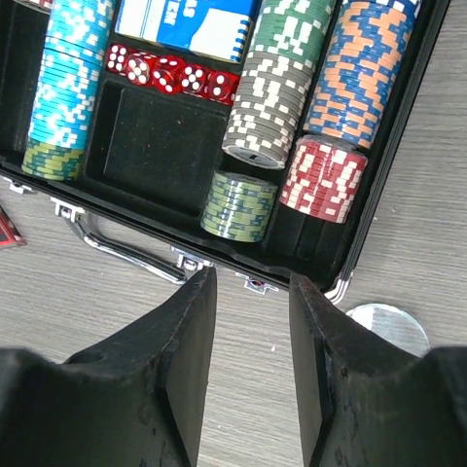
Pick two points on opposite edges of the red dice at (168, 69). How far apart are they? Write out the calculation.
Actual span ~ 2.3 cm
Opposite edges: (165, 92), (171, 56)
Apparent span = sqrt((171 - 165)**2 + (92 - 56)**2) = 36 px
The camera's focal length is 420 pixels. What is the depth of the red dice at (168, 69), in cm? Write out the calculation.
Distance = focal length * actual span / apparent span = 420 * 2.3 / 36 = 26.8 cm
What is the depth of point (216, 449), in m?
0.317
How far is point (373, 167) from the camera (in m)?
0.234
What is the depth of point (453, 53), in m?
0.238
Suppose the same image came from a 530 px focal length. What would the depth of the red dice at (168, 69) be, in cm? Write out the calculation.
Distance = focal length * actual span / apparent span = 530 * 2.3 / 36 = 33.9 cm
